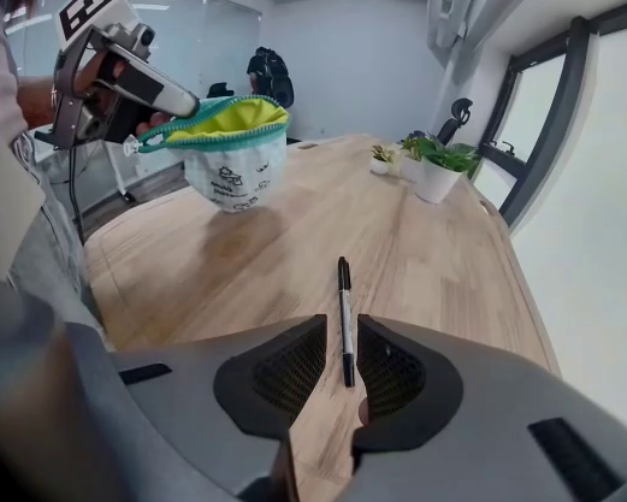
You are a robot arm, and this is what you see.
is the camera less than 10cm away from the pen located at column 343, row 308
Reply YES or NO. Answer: NO
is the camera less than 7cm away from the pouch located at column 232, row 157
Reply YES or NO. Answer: NO
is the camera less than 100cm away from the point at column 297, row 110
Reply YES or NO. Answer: NO
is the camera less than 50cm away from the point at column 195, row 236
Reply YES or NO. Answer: YES
